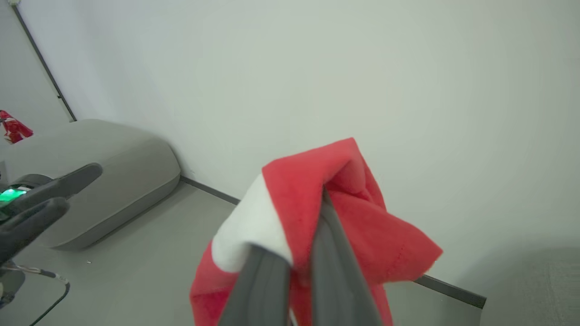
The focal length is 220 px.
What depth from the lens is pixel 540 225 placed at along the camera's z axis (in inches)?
12.70
